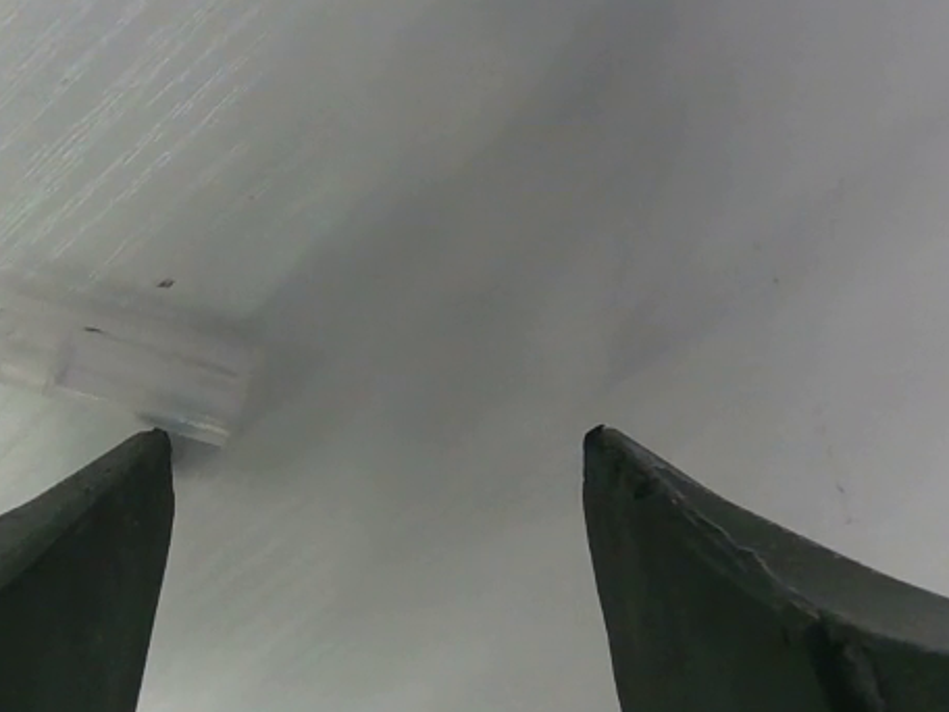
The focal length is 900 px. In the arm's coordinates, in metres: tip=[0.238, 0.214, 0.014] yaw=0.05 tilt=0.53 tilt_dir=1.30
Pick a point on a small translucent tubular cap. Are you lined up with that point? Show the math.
Small translucent tubular cap: pixel (115, 350)
Going straight down, the gripper lands at: (367, 423)
Gap right in the picture ≈ -0.041 m
Gap up in the picture ≈ 0.017 m
Picture right, in the arm's axes = (cos(yaw), sin(yaw)) = (cos(0.05), sin(0.05)) = (0.999, 0.050)
Picture up, in the arm's axes = (-sin(yaw), cos(yaw)) = (-0.050, 0.999)
Move = gap right × picture right + gap up × picture up = -0.041 × (0.999, 0.050) + 0.017 × (-0.050, 0.999) = (-0.042, 0.015) m
Goal = tip + move = (0.238, 0.214) + (-0.042, 0.015) = (0.196, 0.229) m
Length of the move = √((-0.042)² + 0.015²) = 0.045 m
Lined up (within 0.02 m)? 0.045 ≥ 0.02, so no
